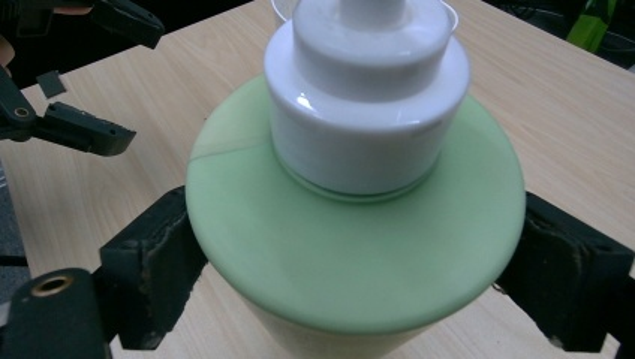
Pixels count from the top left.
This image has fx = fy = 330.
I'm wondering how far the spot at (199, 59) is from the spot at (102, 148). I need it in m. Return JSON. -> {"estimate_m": 0.255}
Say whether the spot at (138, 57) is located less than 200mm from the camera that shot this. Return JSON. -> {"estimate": false}
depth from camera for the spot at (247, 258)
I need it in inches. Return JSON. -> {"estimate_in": 2.5}
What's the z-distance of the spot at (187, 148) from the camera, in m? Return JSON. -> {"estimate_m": 0.315}
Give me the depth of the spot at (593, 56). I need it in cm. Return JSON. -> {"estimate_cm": 38.9}
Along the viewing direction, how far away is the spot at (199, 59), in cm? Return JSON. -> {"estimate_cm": 39.5}
